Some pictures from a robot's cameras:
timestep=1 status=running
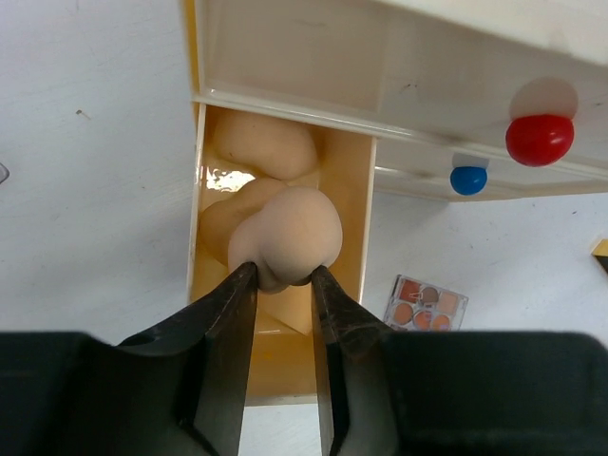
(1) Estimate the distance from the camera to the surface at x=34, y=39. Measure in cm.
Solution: About 25.9 centimeters
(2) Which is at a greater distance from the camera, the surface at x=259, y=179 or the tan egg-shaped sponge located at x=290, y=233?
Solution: The surface at x=259, y=179
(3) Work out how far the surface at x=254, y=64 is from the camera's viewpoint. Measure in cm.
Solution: About 10.5 centimeters
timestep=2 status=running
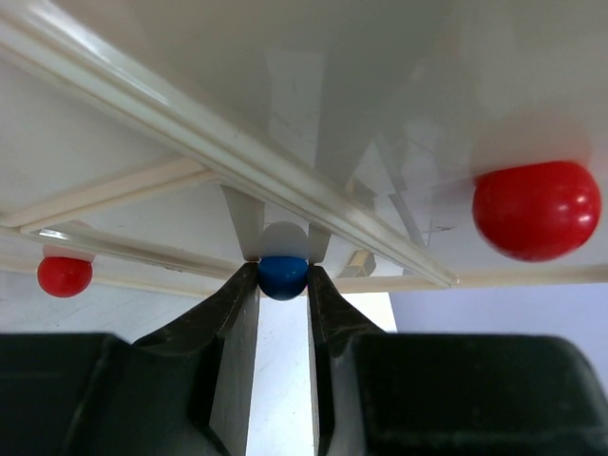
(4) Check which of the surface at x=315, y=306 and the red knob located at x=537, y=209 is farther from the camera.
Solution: The surface at x=315, y=306
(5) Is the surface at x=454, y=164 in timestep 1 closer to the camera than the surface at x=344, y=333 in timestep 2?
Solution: No
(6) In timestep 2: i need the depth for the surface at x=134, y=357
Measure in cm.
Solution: About 4.1 centimeters
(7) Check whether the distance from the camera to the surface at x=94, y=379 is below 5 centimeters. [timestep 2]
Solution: Yes
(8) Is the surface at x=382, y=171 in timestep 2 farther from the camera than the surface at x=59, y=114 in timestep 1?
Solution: No
